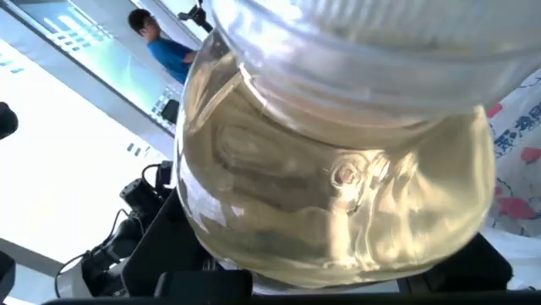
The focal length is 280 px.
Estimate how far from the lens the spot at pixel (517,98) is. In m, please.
0.381 m
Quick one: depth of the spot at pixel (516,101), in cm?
38.2 cm
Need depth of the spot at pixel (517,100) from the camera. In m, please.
0.382 m
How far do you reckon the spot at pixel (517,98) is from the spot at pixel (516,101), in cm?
0.4 cm
